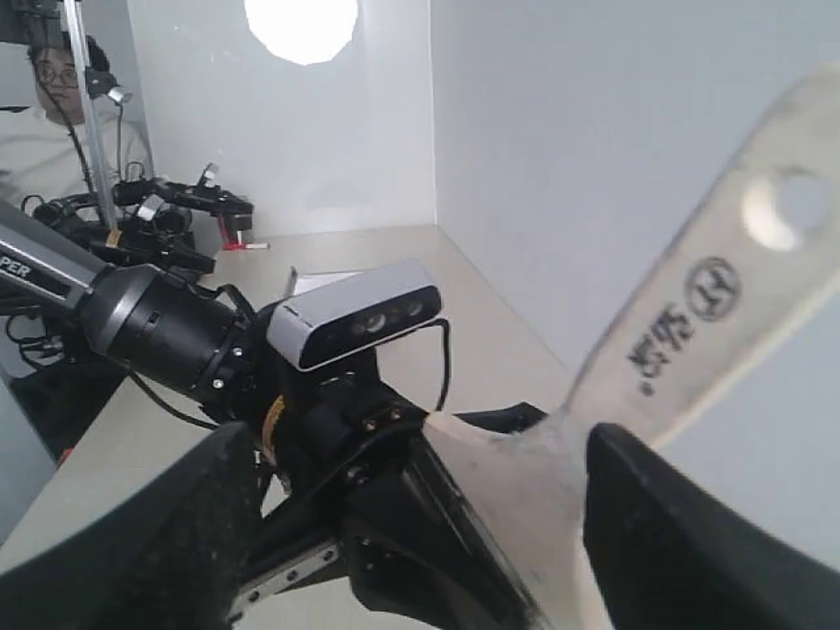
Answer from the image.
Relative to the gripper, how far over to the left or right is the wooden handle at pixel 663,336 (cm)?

right by 4.9 cm

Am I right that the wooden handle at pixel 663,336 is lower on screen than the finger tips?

no

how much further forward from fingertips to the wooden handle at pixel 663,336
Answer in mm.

~16 mm

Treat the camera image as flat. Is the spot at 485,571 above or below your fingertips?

below

